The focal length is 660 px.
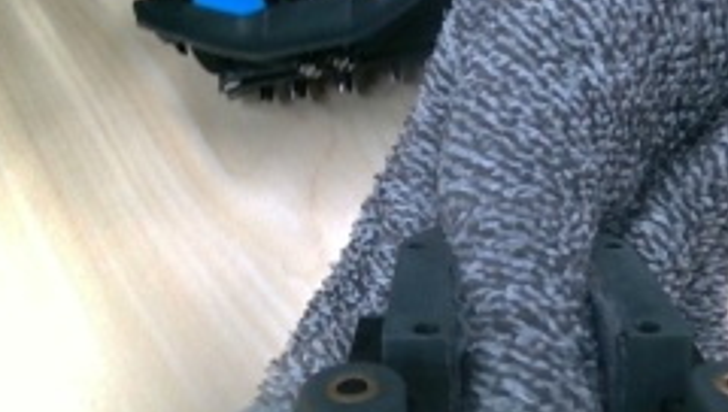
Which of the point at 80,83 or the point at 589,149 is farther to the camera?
the point at 80,83

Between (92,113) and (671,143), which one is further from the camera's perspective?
(92,113)

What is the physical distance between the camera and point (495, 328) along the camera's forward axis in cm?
7.2

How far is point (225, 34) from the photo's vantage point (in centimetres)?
12.7

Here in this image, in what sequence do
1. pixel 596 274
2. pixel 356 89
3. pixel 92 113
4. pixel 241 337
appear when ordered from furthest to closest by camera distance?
pixel 92 113 → pixel 356 89 → pixel 241 337 → pixel 596 274

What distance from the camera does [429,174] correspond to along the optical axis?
0.317 feet

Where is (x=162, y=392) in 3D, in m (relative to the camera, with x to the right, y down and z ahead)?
(-0.039, 0.037, 0.133)

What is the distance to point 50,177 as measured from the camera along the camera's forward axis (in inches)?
6.65

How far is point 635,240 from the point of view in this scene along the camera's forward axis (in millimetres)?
87

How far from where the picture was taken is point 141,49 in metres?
0.18

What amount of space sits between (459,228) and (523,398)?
2.3 cm

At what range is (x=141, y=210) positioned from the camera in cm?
15.6

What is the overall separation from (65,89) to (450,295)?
14.4 cm

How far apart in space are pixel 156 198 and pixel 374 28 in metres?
0.07

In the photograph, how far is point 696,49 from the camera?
0.284 ft

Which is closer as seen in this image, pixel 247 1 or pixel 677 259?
pixel 677 259

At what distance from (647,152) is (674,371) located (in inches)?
1.36

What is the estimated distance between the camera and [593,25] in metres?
0.09

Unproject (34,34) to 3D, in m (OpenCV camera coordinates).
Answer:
(-0.088, -0.046, 0.195)

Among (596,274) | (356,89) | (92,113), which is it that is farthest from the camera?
(92,113)

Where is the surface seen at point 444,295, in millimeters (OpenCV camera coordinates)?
(9, 10, 72)

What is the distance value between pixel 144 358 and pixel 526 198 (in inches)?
3.63

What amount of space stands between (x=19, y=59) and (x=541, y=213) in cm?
16.5
